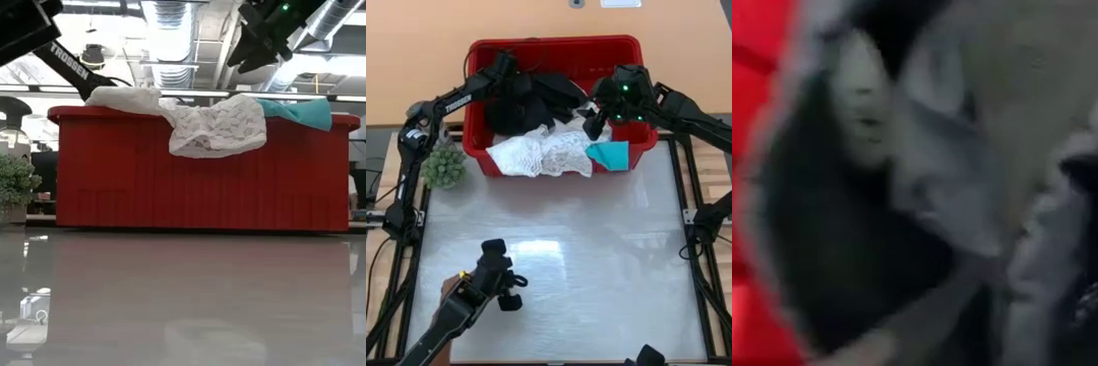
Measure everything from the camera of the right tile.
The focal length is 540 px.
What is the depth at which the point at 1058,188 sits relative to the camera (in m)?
0.083

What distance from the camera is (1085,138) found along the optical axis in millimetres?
82

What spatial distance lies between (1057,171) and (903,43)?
0.142ft

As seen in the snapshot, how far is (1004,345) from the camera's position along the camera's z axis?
0.290 feet

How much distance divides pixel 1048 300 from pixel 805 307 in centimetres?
4.8

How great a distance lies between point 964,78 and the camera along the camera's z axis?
10.4cm

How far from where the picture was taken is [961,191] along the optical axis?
0.104 metres

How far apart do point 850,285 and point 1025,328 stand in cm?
4.3

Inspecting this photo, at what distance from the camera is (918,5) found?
0.107 metres

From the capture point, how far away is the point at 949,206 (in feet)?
0.344

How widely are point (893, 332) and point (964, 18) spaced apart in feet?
0.198

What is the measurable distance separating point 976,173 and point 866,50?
0.032 m

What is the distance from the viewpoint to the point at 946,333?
7.3 cm

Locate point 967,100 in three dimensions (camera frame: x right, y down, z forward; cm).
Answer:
(1.0, -1.6, 10.4)

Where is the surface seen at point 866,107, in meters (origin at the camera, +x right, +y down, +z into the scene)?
(-0.009, -0.015, 0.112)

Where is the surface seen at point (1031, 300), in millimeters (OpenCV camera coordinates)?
(19, 19, 84)

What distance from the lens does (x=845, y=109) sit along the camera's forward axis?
0.112 m
